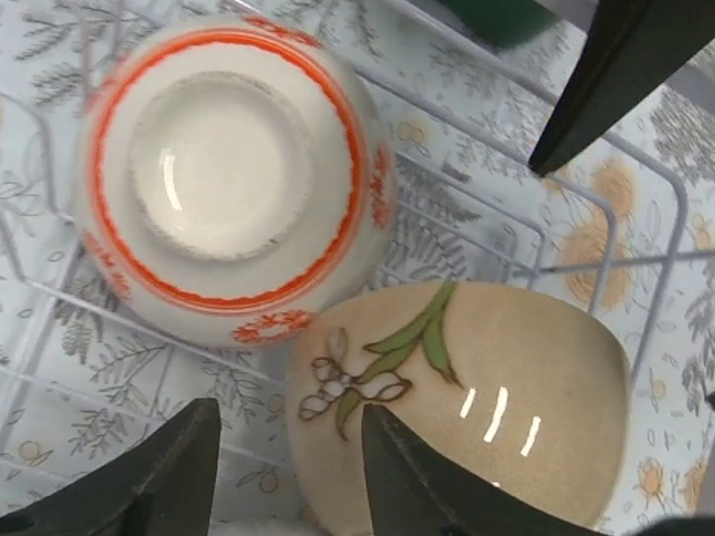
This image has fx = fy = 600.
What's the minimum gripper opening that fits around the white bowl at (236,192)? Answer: 0.099 meters
